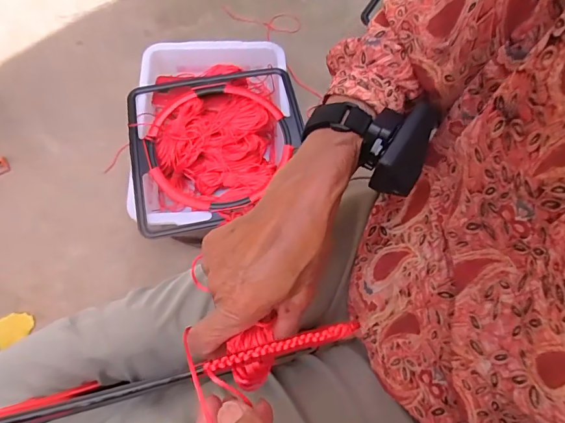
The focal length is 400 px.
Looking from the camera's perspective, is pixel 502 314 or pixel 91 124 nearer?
pixel 502 314

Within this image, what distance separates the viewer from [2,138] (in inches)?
34.14

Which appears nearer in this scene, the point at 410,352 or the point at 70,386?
the point at 410,352

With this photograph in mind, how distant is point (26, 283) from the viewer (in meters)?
0.747

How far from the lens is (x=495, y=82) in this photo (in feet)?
0.910

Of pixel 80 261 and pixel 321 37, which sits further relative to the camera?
pixel 321 37

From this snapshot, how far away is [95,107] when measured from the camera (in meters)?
0.932

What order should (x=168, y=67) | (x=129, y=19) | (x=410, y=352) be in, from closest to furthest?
1. (x=410, y=352)
2. (x=168, y=67)
3. (x=129, y=19)

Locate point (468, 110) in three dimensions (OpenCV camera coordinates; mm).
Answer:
(142, -77, 304)

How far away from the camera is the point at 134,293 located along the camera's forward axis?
0.464 meters

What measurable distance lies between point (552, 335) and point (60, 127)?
0.968m

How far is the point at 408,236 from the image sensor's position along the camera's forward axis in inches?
14.24

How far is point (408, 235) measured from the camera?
361 millimetres

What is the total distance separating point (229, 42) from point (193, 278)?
63.9 centimetres

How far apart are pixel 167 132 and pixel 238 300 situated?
61.0 centimetres

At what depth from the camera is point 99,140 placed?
0.890m

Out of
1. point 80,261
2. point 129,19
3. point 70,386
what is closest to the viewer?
point 70,386

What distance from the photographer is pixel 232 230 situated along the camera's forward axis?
0.286m

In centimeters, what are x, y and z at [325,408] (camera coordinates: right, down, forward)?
(4.0, 18.6, 37.5)

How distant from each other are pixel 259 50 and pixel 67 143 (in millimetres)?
474

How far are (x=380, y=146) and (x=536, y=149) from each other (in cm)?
9.3

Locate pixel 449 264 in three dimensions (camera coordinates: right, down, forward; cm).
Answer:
(13.5, 4.3, 32.2)

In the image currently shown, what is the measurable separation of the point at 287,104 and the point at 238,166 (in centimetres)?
16.2
